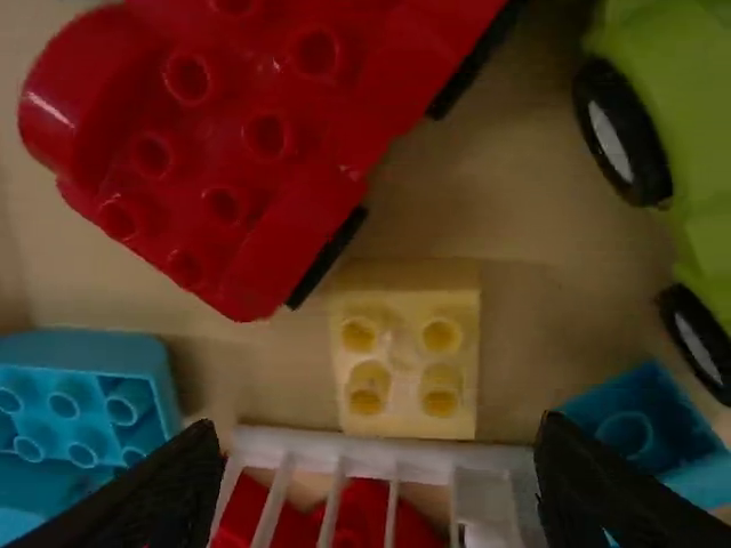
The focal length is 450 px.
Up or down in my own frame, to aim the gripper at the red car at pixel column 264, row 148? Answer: up
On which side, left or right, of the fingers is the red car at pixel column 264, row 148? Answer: left
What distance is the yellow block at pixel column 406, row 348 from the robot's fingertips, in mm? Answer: 21 mm
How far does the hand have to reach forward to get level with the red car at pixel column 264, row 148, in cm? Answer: 1.0 cm
